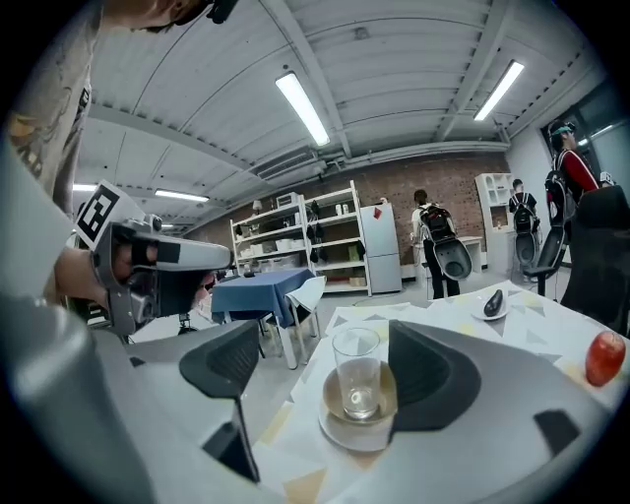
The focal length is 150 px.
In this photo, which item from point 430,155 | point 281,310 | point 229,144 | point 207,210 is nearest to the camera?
point 281,310

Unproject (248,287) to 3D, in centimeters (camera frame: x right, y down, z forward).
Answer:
(-55.6, 29.3, 108.9)

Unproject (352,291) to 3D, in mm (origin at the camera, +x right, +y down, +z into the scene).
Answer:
(648, 804, 2807)

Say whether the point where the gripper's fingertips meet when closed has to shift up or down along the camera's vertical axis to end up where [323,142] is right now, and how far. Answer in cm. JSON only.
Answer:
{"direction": "up", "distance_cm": 163.4}

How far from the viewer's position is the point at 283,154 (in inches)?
98.04

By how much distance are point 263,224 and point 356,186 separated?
2.252 meters

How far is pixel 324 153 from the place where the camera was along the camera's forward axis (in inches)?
105.59

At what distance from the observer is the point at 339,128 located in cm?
186.4

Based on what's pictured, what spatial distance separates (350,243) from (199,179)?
142.62 inches

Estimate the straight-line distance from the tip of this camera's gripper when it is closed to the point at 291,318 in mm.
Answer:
1051

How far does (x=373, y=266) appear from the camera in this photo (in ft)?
7.899

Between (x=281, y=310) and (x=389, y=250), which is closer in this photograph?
(x=281, y=310)

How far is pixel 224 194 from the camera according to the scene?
12.091ft

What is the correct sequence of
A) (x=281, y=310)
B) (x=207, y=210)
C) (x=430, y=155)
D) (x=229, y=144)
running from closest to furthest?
(x=281, y=310), (x=229, y=144), (x=430, y=155), (x=207, y=210)

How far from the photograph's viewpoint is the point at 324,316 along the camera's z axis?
201.4 cm

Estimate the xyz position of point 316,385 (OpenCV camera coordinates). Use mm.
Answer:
(-6, 256, 226)

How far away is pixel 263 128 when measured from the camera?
1.803 meters

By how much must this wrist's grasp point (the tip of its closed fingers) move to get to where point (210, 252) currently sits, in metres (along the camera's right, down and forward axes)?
(-0.104, -0.051, 0.025)

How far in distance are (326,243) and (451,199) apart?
2.667 meters

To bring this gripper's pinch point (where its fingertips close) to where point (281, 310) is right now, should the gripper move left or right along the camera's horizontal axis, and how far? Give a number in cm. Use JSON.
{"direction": "left", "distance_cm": 26.6}

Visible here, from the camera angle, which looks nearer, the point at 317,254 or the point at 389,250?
the point at 389,250

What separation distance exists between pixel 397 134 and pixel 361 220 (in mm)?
1901

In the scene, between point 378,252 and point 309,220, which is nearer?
point 378,252

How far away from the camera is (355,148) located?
104.75 inches

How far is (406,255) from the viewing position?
2.726 metres

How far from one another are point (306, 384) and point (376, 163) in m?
3.481

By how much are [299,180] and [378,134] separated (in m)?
1.928
